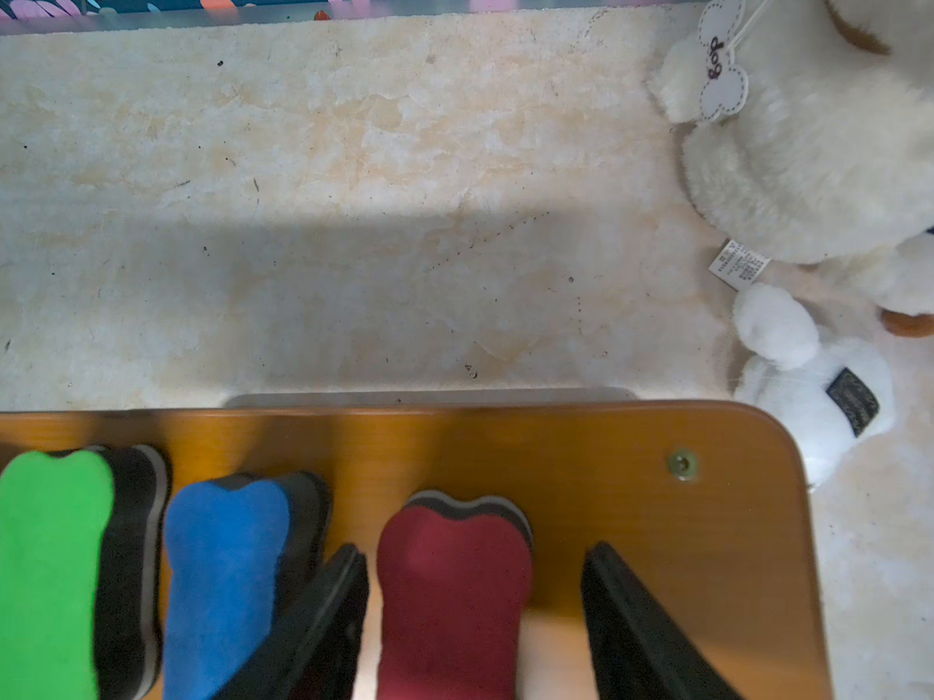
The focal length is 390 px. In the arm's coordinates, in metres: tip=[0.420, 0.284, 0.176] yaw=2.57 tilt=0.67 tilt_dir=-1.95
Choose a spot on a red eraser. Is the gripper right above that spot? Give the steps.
Red eraser: at (454, 581)
Spot straight below the gripper: (463, 564)
Offset right in the image ~ 0.000 m
Offset up in the image ~ -0.001 m
Image right, in the arm's axes = (cos(yaw), sin(yaw)) = (cos(2.57), sin(2.57)) = (-0.841, 0.541)
Image up, in the arm's axes = (-sin(yaw), cos(yaw)) = (-0.541, -0.841)
Move = offset right * image right + offset up * image up = 0.000 * (-0.841, 0.541) + (-0.001) * (-0.541, -0.841) = (0.001, 0.001) m
Target = tip + move = (0.420, 0.284) + (0.001, 0.001) = (0.421, 0.285) m
Length of the move = sqrt(0.001**2 + 0.001**2) = 0.001 m
Lined up (within 0.02 m)? 0.001 < 0.02, so yes
